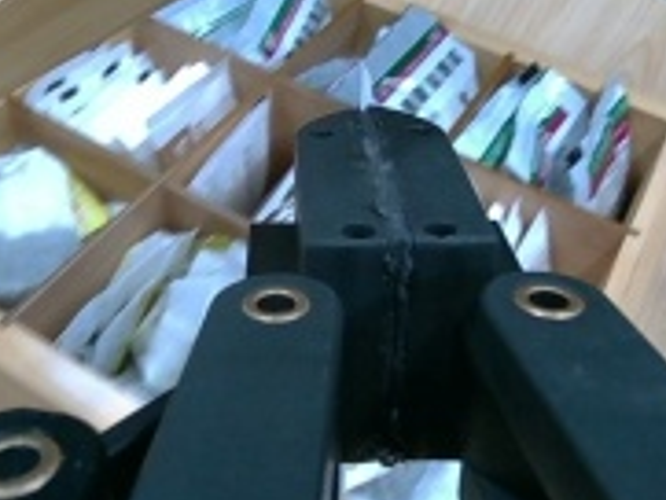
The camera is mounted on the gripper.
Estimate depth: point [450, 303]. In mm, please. about 87mm
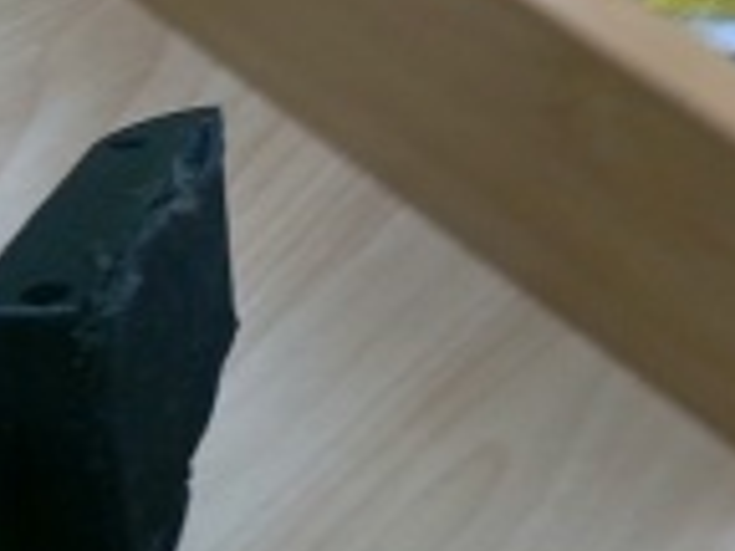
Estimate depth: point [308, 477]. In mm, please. about 200mm
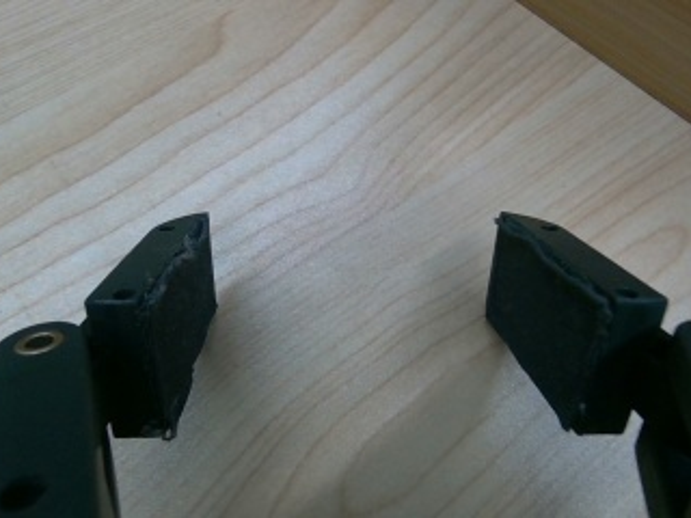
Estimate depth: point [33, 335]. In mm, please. about 61mm
